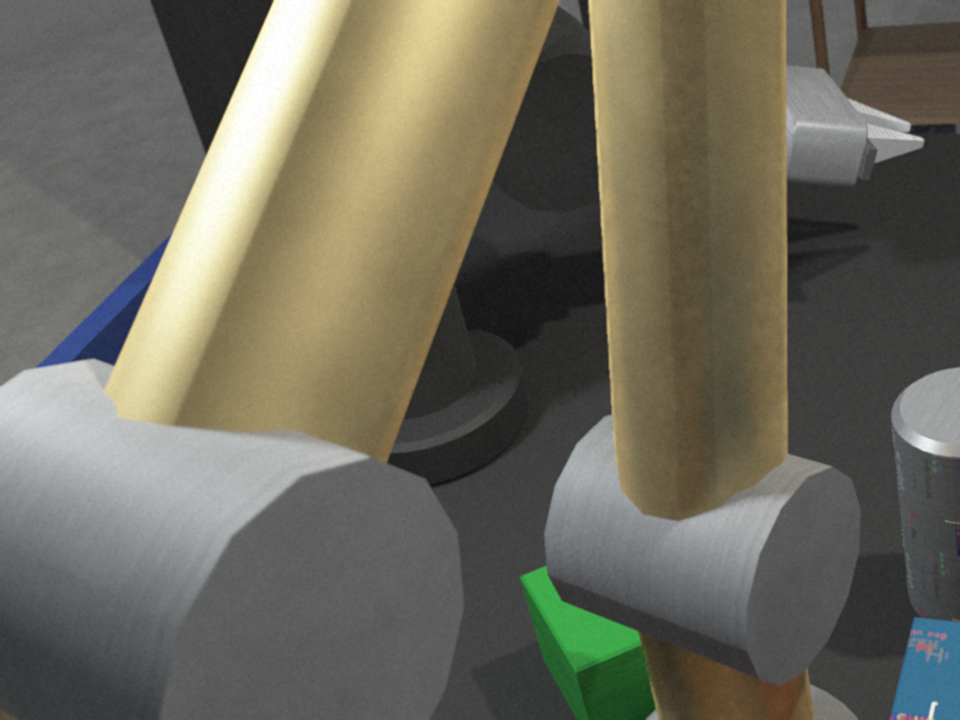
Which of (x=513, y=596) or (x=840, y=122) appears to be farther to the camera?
(x=840, y=122)

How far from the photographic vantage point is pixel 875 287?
3.376 feet

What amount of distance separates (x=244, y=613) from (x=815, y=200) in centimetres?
90.0

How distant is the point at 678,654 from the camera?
0.616m

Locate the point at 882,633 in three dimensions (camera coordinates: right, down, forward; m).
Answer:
(0.202, 0.137, 0.784)

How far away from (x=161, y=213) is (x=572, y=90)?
2123 millimetres

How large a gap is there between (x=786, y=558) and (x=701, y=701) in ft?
0.284

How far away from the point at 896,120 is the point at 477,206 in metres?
0.697

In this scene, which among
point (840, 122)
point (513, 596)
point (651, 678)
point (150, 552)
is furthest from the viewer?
point (840, 122)

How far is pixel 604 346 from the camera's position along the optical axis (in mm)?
1043

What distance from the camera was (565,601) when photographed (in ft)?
2.079

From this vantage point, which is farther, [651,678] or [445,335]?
[445,335]

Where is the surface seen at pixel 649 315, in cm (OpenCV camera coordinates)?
(6.0, -1.6, 55.0)

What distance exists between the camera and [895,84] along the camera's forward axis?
2.250m

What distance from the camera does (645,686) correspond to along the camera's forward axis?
2.441ft

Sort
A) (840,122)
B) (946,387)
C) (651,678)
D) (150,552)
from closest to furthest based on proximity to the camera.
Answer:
(150,552) → (651,678) → (946,387) → (840,122)

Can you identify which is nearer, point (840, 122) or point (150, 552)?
point (150, 552)

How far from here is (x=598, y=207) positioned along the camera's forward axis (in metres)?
1.197

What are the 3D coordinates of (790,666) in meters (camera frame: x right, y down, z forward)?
(0.118, 0.117, 0.597)

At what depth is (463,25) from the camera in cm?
36.0

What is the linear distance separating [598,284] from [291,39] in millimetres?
759

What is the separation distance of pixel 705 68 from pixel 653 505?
6.61 inches

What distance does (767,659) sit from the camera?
581 mm
